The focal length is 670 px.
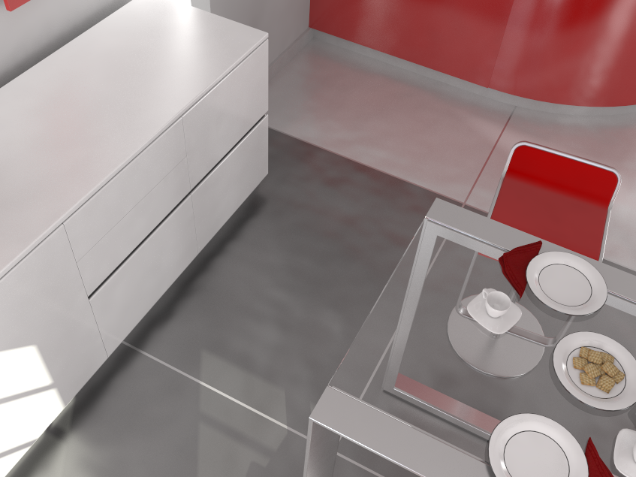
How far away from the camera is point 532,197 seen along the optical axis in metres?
2.36

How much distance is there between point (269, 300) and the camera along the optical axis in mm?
2910

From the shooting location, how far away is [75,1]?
2634mm

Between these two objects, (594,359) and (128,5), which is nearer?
(594,359)

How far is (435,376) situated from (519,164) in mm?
1130

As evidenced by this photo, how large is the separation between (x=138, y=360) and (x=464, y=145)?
209cm

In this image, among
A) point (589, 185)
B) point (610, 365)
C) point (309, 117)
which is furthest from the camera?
point (309, 117)

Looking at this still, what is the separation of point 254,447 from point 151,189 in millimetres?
1013

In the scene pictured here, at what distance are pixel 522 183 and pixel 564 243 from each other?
11.7 inches

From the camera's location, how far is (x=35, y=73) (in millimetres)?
2443

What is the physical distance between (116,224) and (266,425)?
36.9 inches

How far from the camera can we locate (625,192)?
350cm

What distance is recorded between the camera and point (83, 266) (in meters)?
2.19

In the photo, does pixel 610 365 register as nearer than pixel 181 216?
Yes

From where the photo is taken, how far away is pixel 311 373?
2.68 metres

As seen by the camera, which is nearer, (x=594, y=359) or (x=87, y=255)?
(x=594, y=359)

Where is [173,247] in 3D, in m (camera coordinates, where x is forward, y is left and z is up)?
(2.70, 0.58, -0.04)

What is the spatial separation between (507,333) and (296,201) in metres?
1.81

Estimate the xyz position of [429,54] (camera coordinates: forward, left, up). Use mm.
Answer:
(3937, -666, 1095)

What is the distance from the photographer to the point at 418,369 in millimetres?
1575

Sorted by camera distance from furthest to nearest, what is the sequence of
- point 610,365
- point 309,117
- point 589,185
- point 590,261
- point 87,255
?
point 309,117 > point 589,185 > point 87,255 > point 590,261 > point 610,365

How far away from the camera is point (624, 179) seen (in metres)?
3.57

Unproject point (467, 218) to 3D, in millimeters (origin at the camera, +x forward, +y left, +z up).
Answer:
(1914, -432, 59)
